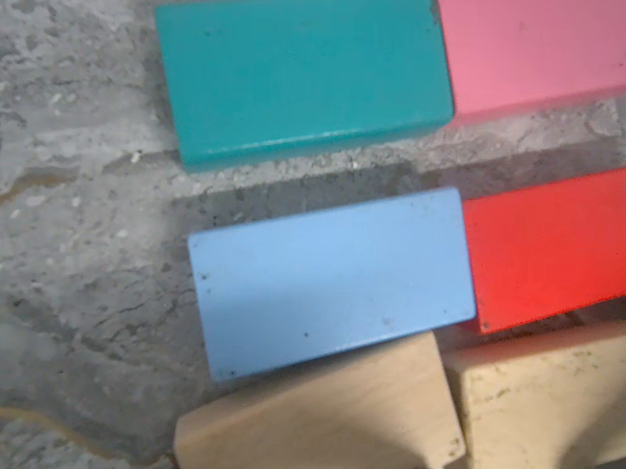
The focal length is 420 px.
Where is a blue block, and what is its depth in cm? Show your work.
Location: (315, 284)
Endpoints: (200, 308), (468, 260)
Size in pixels = √((468 - 200)² + (308 - 260)²) = 272 px
Real size ≈ 5.9 cm
Distance from the camera = focal length × real size / size in pixels = 420 × 5.9 / 272 = 9.1 cm
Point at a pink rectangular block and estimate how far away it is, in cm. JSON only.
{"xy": [550, 35], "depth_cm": 9.8}
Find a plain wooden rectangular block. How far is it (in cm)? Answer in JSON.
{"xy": [290, 454], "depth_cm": 8.4}
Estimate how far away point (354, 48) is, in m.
0.088
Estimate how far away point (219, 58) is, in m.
0.083
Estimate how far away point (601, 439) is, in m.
0.104
